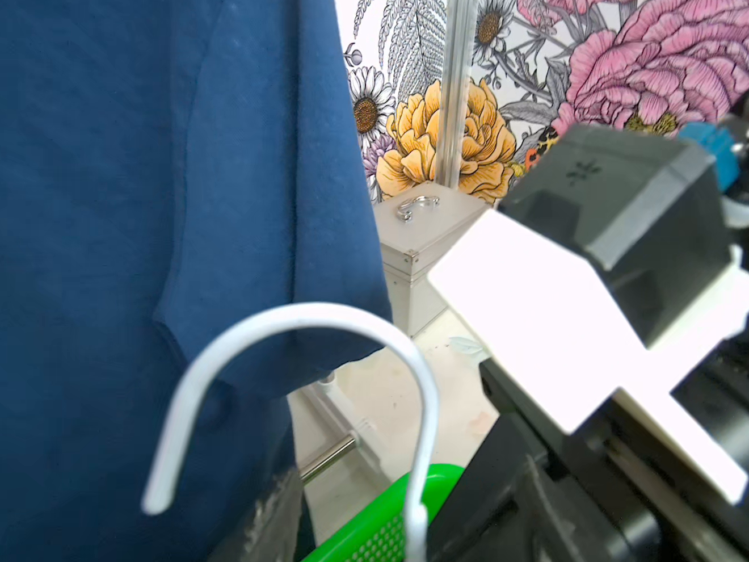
Does the blue t-shirt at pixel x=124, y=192 lie on the left-hand or right-hand side of the gripper? Tell me briefly.
It's left for the blue t-shirt.
How far does the TCP still need to travel forward to reach the level of the blue t-shirt? I need it in cm. Tell me briefly.
It's 12.6 cm.
What is the up/down distance the TCP must travel in the tool frame to align with the blue t-shirt? I need it in cm. Tell me briefly.
Roughly 3.6 cm up.
